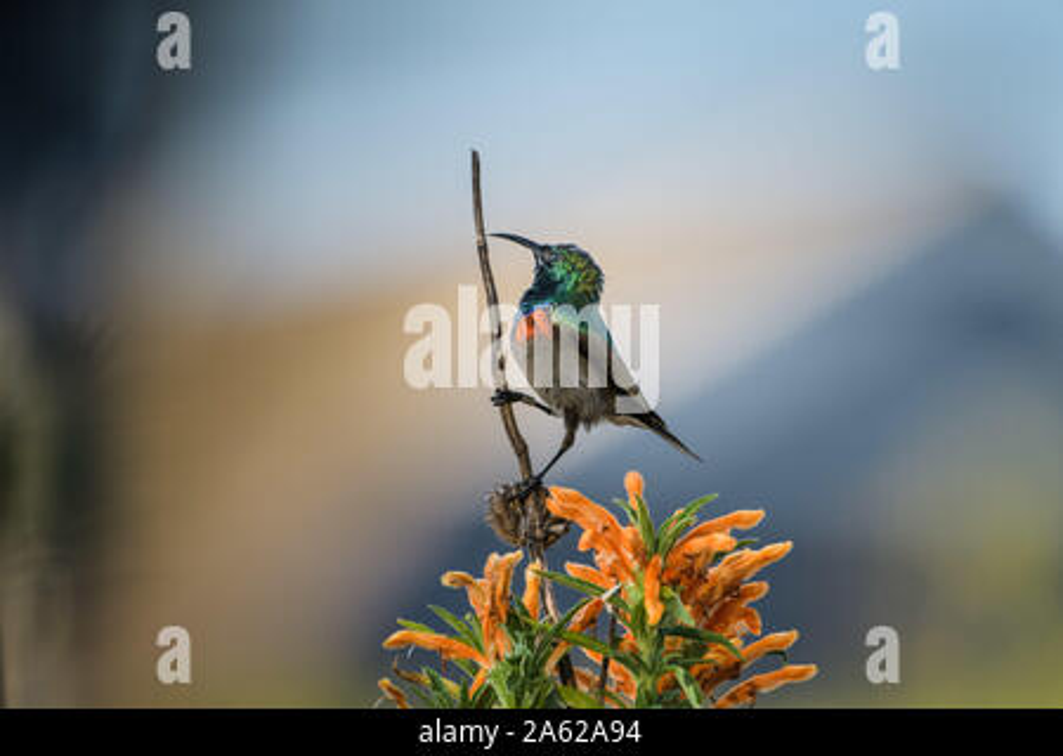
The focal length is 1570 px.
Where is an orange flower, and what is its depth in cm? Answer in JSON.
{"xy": [690, 584], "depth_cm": 54.8}
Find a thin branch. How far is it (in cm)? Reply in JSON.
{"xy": [535, 499], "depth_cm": 58.3}
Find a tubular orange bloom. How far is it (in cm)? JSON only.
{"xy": [435, 646], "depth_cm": 56.7}
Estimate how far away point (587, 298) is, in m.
0.821
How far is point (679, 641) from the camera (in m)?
0.544
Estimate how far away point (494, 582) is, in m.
0.554
